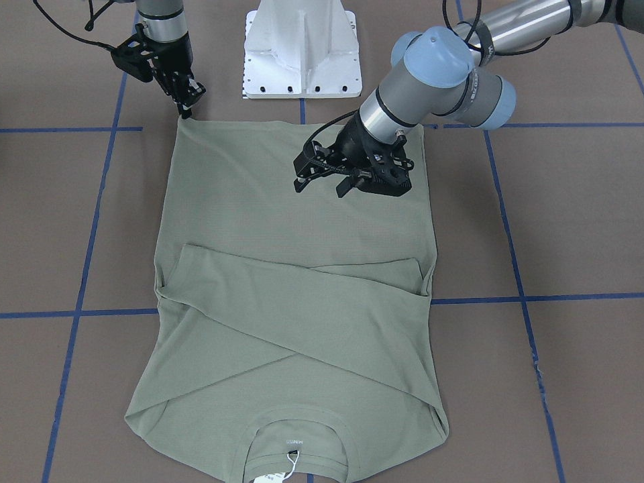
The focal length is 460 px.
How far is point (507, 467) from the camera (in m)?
0.736
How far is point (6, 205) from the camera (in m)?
0.889
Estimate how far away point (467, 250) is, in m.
0.893
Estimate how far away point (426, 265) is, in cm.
86.7
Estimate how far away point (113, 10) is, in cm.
112.3
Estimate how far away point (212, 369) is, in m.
0.776
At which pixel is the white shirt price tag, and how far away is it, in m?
(273, 477), 0.715 m
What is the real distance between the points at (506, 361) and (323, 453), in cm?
35.1
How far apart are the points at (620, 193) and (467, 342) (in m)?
0.479
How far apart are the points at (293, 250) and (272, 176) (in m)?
0.171
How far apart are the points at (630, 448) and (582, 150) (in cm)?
59.8
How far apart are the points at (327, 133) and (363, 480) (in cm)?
66.2
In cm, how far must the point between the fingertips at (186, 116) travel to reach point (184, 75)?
12.4
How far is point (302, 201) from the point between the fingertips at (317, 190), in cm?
13.2
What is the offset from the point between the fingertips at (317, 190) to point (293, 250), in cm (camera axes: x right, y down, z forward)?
-4.9, 10.4, 8.6
